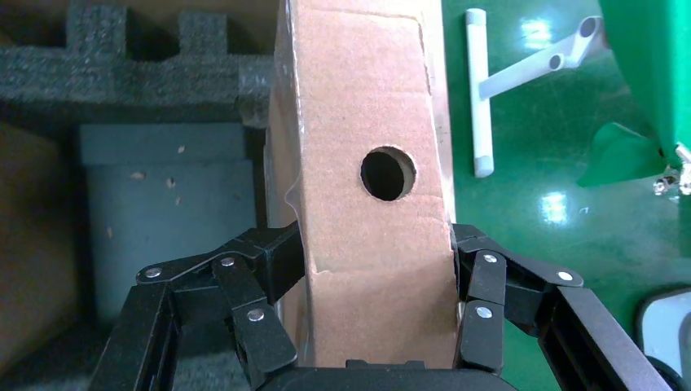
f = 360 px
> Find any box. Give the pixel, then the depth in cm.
[359, 97], 12.1 cm
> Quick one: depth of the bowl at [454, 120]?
Not visible
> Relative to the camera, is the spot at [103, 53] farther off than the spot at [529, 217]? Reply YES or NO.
NO
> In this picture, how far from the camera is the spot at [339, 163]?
11.7 cm
